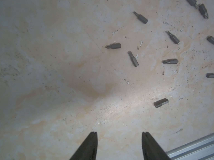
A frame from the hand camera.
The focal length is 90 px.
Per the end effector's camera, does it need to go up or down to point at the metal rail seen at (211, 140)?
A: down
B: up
A: down
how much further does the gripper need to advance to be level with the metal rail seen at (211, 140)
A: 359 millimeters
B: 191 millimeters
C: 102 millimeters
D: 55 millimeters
D: 55 millimeters
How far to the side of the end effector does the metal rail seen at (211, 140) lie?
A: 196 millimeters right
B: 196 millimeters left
A: 196 millimeters right
